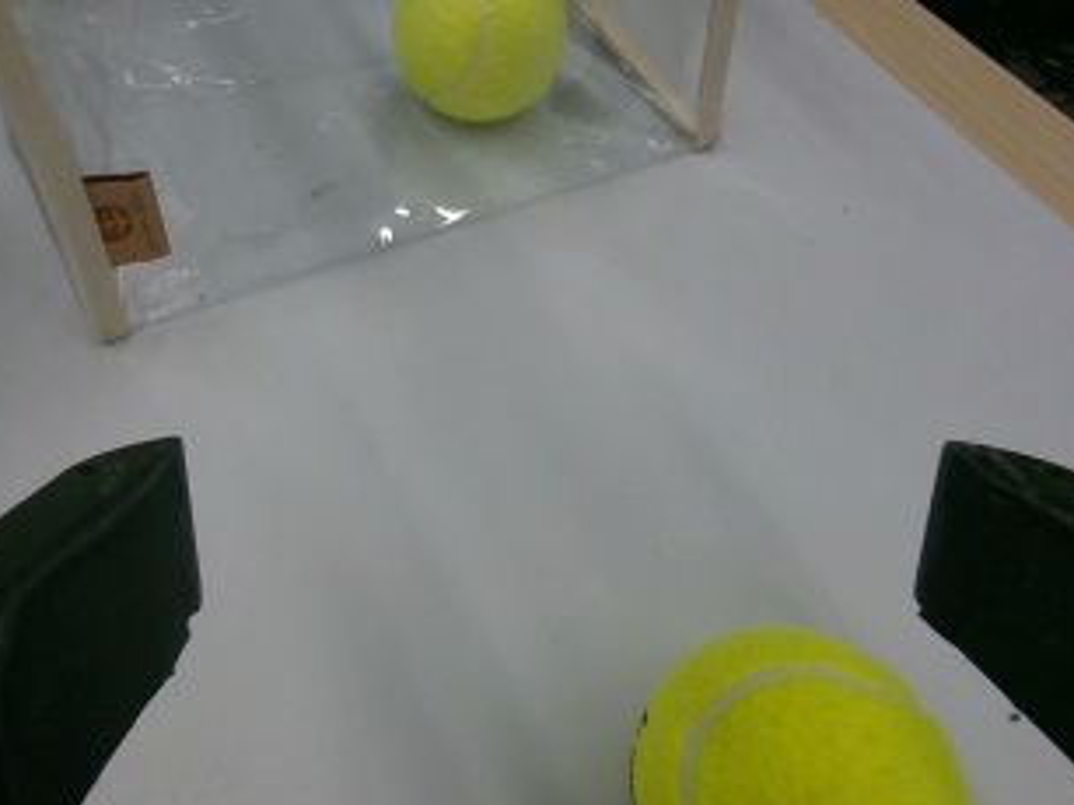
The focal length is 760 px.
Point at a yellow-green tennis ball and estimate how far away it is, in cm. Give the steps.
Position in the image: (481, 47)
Opposite edges: (400, 61), (561, 61)
Span in pixels = 561 - 400 = 161 px
True span ~ 6.1 cm
Depth = focal length * true span / span in pixels = 760 * 6.1 / 161 = 28.8 cm
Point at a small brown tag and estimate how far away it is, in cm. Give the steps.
Position in the image: (124, 201)
Opposite edges: (100, 223), (154, 207)
Span in pixels = sqrt((154 - 100)**2 + (223 - 207)**2) = 56 px
True span ~ 1.5 cm
Depth = focal length * true span / span in pixels = 760 * 1.5 / 56 = 20.4 cm
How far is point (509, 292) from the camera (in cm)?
27.0
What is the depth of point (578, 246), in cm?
28.4
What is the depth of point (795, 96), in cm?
34.3
